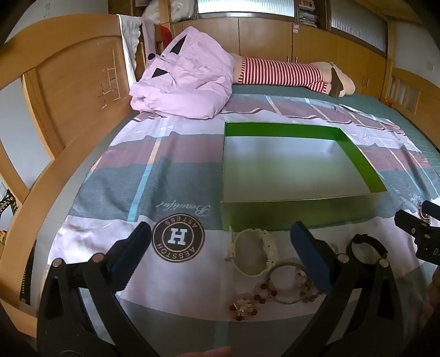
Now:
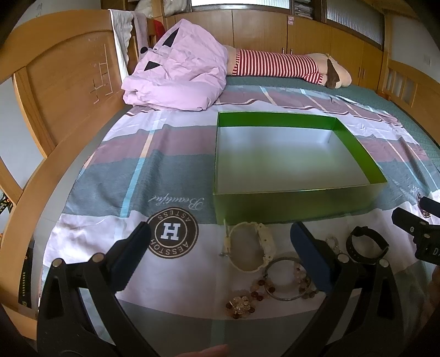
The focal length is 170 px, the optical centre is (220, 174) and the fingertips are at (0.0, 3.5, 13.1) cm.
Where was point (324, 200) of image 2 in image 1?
[326, 208]
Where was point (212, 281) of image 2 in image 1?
[217, 284]
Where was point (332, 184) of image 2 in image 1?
[334, 193]
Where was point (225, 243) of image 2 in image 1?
[230, 248]
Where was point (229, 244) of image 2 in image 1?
[234, 249]
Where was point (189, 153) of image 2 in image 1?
[196, 161]
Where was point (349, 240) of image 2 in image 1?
[349, 247]
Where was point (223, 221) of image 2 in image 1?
[229, 228]
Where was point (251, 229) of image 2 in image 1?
[255, 235]
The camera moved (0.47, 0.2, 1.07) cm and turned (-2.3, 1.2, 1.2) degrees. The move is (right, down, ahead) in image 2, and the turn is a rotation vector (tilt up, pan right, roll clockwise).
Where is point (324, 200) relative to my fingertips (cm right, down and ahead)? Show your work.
In image 1: (326, 208)
Lens distortion: too large to triangulate
Depth: about 18.5 cm
Right of the camera: about 13.4 cm
Down from the camera: about 3.3 cm
From the fingertips = (right, down, depth) - fingertips = (13.4, 3.3, 18.5) - (0.0, 3.5, 13.1) = (13.4, -0.2, 5.4) cm
Would the fingertips close on that exact spot? no
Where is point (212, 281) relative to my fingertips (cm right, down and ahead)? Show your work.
In image 1: (217, 284)
Lens distortion: too large to triangulate
Depth: about 17.5 cm
Right of the camera: about -0.9 cm
Down from the camera: about 12.8 cm
From the fingertips = (right, down, depth) - fingertips = (-0.9, 12.8, 17.5) - (0.0, 3.5, 13.1) = (-0.9, 9.3, 4.4) cm
Would the fingertips close on that exact spot? no
